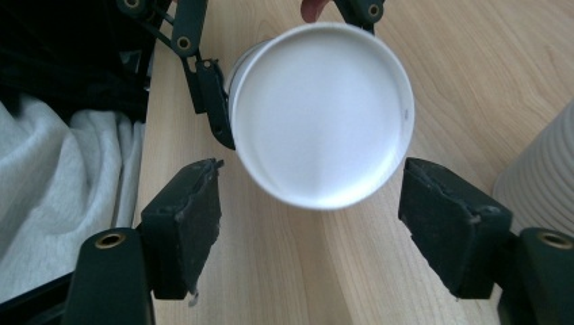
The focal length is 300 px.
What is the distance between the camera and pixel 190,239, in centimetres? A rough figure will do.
7 centimetres
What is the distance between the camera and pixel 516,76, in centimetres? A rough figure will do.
23 centimetres
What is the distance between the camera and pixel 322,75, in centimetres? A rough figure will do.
11 centimetres
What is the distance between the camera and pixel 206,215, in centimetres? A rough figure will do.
8 centimetres
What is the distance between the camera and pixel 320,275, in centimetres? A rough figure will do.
18 centimetres
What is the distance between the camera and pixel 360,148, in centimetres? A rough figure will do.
12 centimetres
